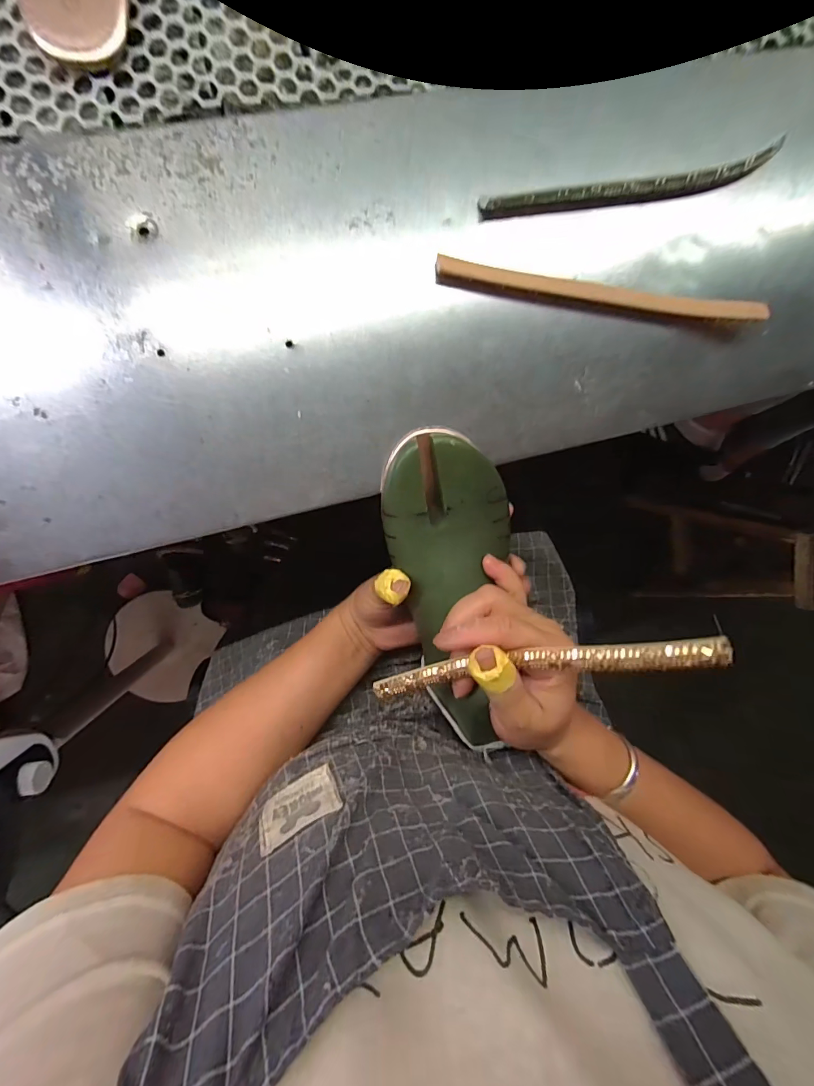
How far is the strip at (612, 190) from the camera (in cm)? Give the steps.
Endpoints: (478, 215), (776, 155)
Real span ≈ 20.4 cm
Span in the image = √((776 − 478)² + (215 − 155)²) = 304 px
Focal length ≈ 410 px
Depth = focal length × real span / span in the image = 410 × 20.4 / 304 = 27.5 cm
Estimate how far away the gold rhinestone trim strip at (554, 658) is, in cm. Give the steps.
Endpoints: (377, 681), (733, 647)
Real span ≈ 19.8 cm
Span in the image = √((733 − 377)² + (681 − 647)²) = 358 px
Depth = focal length × real span / span in the image = 410 × 19.8 / 358 = 22.7 cm
